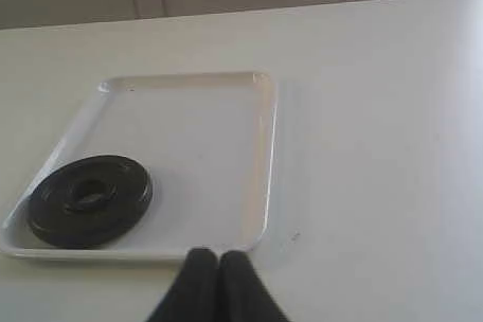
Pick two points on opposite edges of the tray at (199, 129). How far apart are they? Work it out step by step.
Actual size ≈ 19.7 cm
Opposite edges: (41, 166), (270, 166)
Apparent size = 270 − 41 = 229 px
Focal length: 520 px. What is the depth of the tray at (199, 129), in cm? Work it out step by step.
Distance from the camera = focal length × actual size / apparent size = 520 × 19.7 / 229 = 44.7 cm
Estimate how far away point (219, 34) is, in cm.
64.8
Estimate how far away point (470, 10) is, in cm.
60.1
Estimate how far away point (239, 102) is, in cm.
50.7
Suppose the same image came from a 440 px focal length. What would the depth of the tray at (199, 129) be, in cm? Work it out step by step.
Distance from the camera = focal length × actual size / apparent size = 440 × 19.7 / 229 = 37.9 cm
